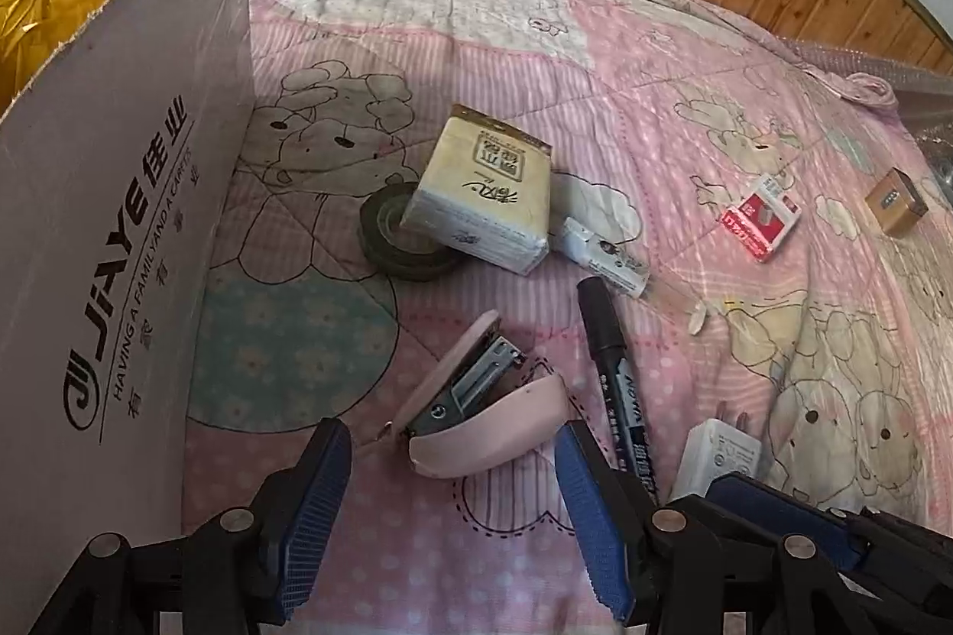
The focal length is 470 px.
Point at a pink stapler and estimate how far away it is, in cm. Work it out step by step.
Location: (450, 425)
Endpoints: (435, 368), (518, 455)
Apparent size = sqrt((518 - 435)**2 + (455 - 368)**2) = 120 px
Actual size ~ 4.1 cm
Distance = focal length * actual size / apparent size = 470 * 4.1 / 120 = 16.1 cm
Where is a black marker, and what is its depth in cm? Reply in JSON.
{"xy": [607, 345], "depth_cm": 18.2}
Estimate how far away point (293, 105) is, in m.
0.237
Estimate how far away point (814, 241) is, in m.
0.262
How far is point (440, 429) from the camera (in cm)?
14.7
